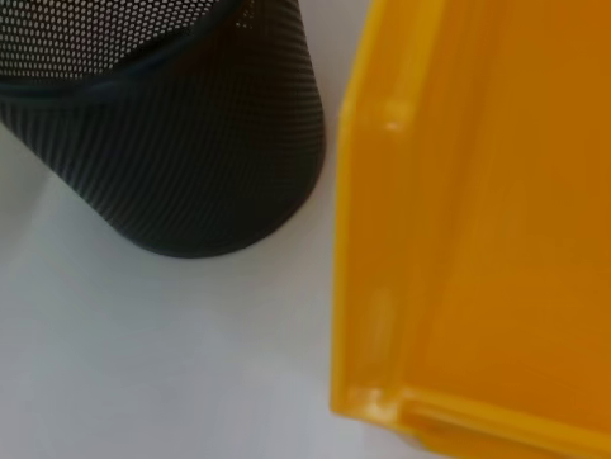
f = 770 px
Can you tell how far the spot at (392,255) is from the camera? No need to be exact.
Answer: 13 cm, roughly.
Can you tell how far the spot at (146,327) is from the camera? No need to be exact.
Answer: 23 cm, roughly.
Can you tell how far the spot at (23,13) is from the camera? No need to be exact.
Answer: 20 cm, roughly.
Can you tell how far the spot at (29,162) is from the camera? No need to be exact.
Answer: 25 cm, roughly.
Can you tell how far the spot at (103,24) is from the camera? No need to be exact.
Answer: 22 cm, roughly.
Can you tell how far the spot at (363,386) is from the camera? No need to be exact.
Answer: 15 cm, roughly.
